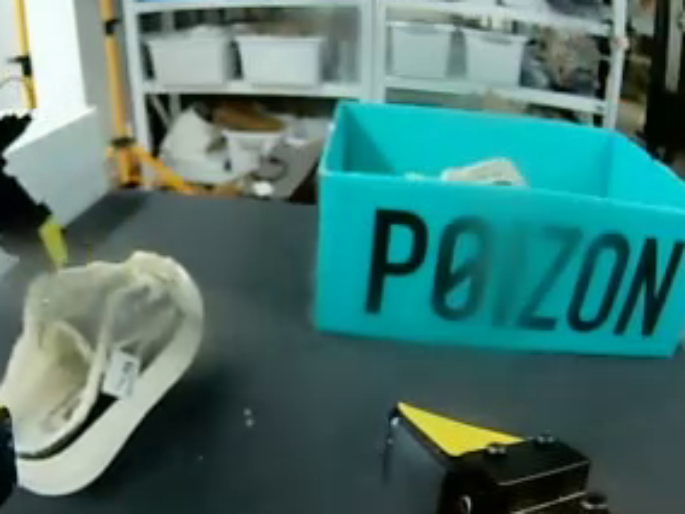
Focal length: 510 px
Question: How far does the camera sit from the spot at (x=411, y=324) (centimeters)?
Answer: 46.7 cm

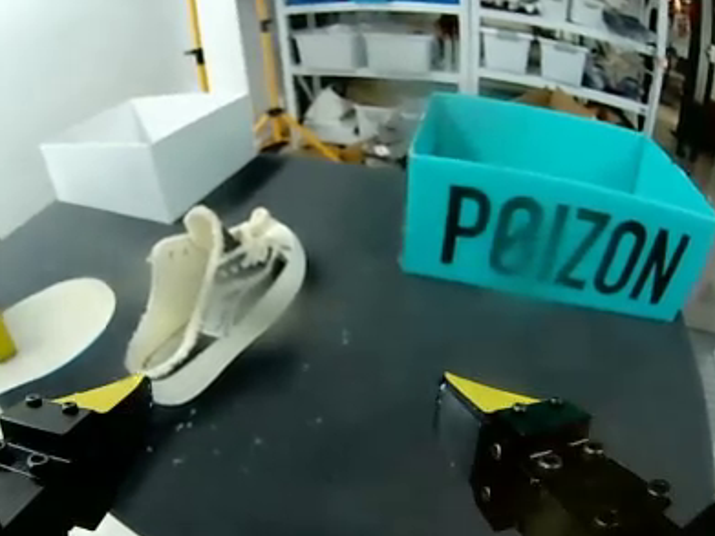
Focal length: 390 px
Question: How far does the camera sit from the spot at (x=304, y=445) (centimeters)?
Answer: 30.5 cm

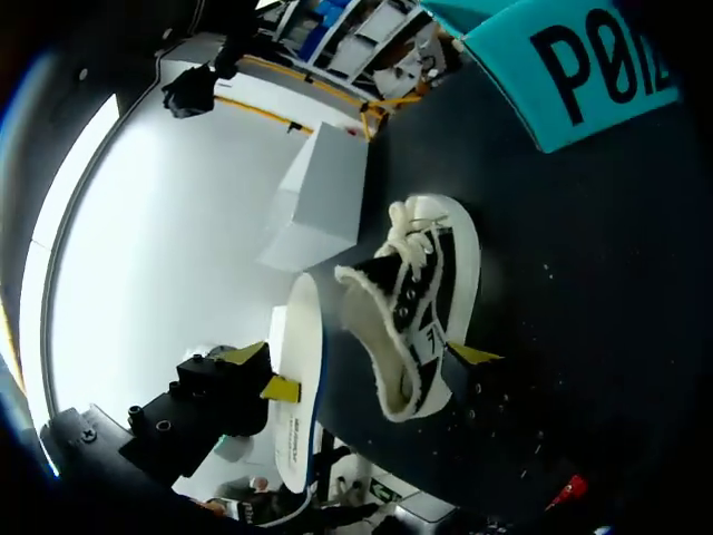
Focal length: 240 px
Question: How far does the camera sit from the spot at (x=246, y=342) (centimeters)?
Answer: 137.6 cm

